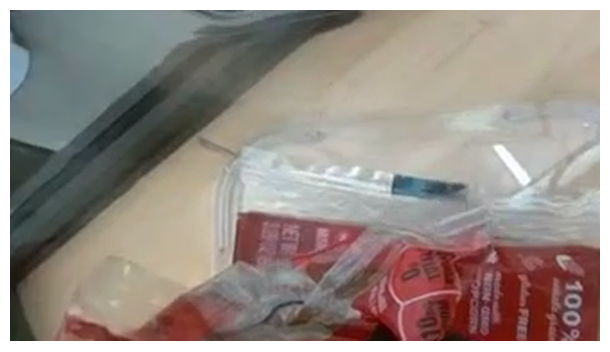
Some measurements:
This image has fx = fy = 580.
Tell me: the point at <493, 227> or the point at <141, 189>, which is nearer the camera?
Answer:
The point at <493, 227>
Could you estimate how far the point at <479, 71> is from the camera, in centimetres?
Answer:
18.2 centimeters
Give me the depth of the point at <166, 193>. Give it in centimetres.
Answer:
22.2 centimeters
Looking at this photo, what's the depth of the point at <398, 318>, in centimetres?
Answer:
9.0 centimeters
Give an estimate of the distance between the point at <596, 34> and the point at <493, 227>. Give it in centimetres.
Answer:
6.8 centimeters
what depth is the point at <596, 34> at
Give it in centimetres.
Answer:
16.9 centimeters
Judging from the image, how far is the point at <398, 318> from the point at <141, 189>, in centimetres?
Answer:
15.7 centimeters
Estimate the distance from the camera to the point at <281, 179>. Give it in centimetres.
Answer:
16.9 centimeters
